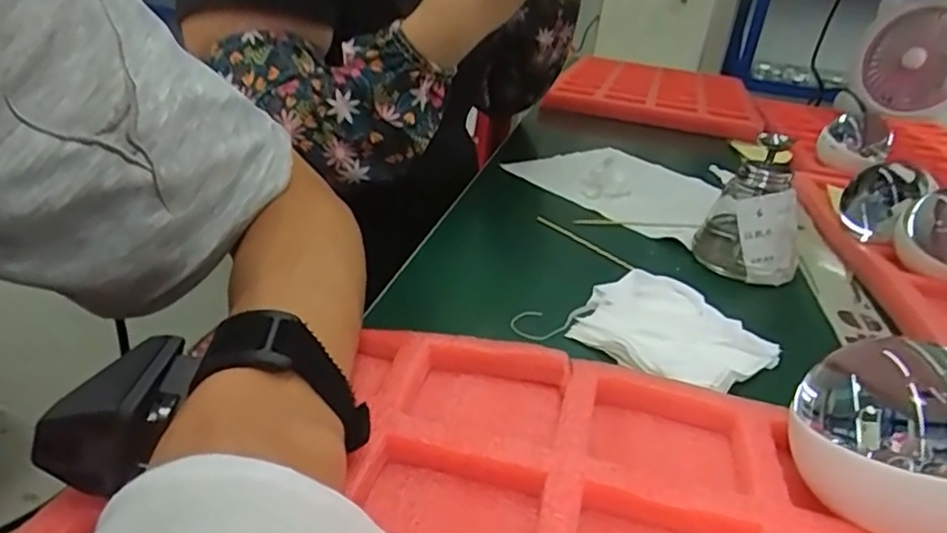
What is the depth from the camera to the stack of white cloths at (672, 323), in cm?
40.4
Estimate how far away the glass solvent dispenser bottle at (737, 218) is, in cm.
51.0
